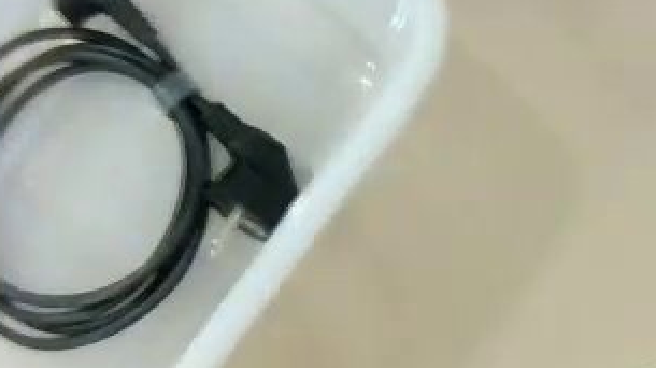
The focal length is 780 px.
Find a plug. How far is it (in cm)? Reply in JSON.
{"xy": [257, 186], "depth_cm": 33.5}
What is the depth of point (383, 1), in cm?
30.2
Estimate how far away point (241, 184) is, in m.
0.335
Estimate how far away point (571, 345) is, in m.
0.372
